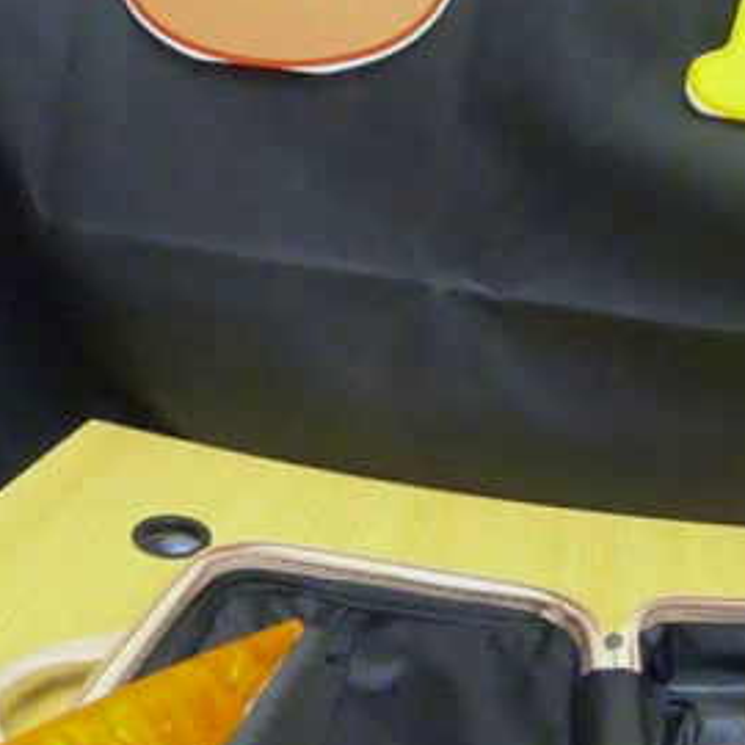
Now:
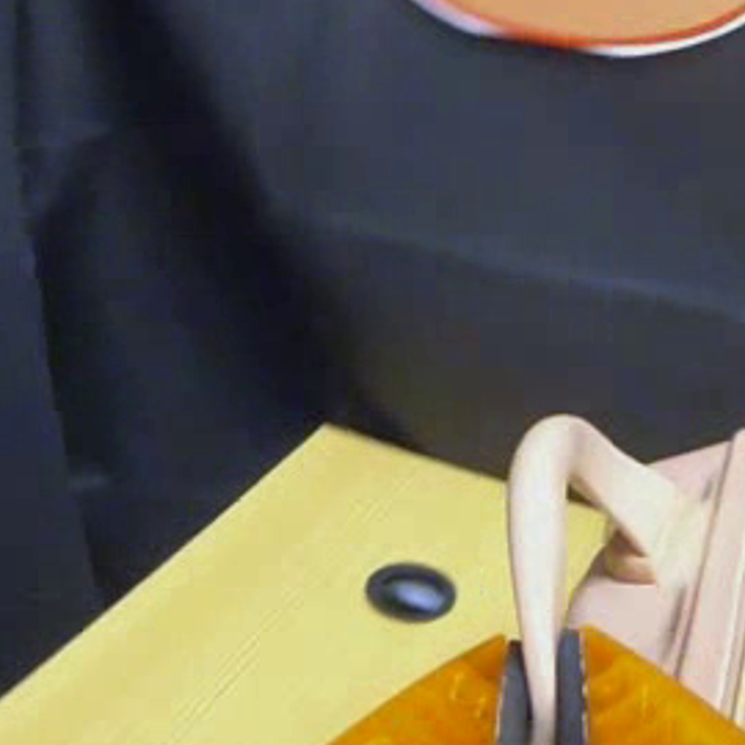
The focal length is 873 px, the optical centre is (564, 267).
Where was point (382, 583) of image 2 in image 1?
[145, 532]
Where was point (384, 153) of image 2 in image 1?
[126, 165]
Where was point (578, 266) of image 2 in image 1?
[286, 250]
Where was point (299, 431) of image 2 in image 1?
[66, 427]
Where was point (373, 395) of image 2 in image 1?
[127, 380]
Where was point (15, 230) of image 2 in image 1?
out of view
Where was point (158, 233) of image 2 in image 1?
out of view
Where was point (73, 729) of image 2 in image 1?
out of view
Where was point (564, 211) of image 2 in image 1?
[272, 203]
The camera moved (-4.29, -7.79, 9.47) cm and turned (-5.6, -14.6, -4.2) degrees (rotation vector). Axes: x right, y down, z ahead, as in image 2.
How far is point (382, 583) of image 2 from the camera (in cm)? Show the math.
Match in image 1: (145, 532)
Lens distortion: too large to triangulate
Estimated depth: about 44.4 cm
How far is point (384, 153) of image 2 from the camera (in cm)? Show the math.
Match in image 1: (126, 165)
Lens distortion: too large to triangulate
Estimated depth: about 50.9 cm
